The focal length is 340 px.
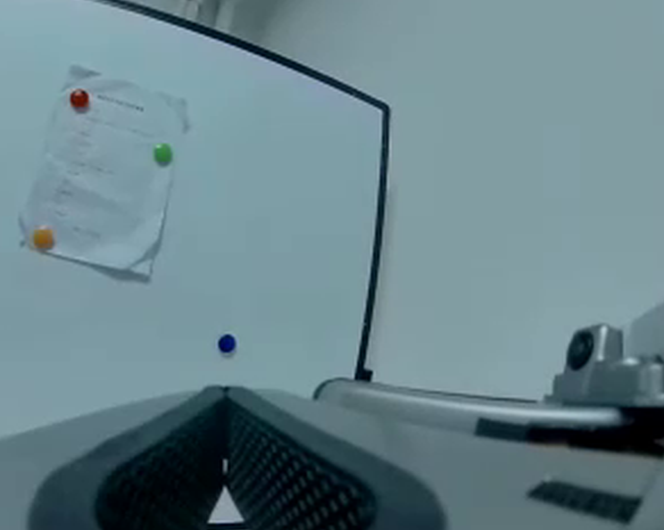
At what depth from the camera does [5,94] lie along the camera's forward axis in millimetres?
310

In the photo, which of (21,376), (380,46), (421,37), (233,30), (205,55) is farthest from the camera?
(233,30)

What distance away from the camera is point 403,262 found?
0.780 m

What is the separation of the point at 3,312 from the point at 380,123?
2.609 ft

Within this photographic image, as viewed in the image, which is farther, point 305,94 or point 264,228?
point 305,94

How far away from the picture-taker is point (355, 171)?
69.4 cm

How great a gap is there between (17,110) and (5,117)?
0.067ft

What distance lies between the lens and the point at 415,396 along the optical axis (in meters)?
0.125

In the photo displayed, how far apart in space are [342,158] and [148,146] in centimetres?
37.5

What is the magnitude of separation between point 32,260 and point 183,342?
0.845 feet

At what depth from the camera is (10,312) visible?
1.107 ft

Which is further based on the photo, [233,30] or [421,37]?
[233,30]

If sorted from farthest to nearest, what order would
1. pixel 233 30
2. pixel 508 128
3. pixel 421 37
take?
pixel 233 30, pixel 421 37, pixel 508 128

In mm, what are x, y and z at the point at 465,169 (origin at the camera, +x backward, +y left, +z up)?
(-732, -288, 193)

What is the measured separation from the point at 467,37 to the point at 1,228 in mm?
1057

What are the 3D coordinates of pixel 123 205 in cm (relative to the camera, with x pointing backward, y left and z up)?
(-42.9, 29.8, 8.3)

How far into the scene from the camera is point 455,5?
0.800 meters

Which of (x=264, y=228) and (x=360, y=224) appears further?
(x=360, y=224)

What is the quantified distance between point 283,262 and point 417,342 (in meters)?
0.324

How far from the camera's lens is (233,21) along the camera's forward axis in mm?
1449

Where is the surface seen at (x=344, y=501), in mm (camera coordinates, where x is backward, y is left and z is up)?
(-68, -5, -49)

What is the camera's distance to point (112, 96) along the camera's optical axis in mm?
411

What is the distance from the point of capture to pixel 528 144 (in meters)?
0.649
